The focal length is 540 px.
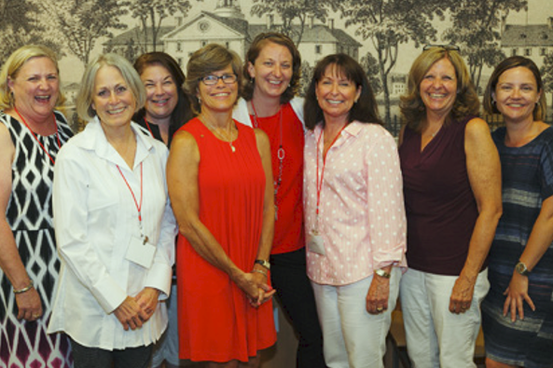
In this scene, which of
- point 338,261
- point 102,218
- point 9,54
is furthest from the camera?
point 9,54

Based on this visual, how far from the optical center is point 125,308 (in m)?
2.20

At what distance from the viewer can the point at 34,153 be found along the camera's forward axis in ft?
7.98

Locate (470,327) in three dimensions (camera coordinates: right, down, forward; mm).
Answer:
(916, 678, 2586)

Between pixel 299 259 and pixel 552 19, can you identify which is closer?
pixel 299 259

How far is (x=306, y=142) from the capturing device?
9.21ft

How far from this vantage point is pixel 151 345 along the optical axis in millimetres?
2340

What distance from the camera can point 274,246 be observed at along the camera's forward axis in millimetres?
2824

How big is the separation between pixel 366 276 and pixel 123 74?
1402 millimetres

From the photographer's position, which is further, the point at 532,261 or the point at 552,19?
the point at 552,19

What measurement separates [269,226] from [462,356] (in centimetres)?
109

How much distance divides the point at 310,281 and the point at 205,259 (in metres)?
0.70

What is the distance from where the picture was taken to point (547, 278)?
2602 millimetres

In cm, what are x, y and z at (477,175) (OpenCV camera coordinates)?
(92, -4, 248)

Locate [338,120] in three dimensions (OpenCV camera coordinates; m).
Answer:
(0.30, -0.31, 2.66)

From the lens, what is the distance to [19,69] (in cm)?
248

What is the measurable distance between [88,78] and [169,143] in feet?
2.50

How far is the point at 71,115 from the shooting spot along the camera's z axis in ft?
12.1

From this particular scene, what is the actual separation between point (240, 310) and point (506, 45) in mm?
2632

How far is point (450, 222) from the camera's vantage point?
256cm

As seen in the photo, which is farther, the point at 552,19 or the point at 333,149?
the point at 552,19

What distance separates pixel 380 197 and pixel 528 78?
0.93m

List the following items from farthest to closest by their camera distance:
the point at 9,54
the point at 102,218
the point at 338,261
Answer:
the point at 9,54 > the point at 338,261 > the point at 102,218
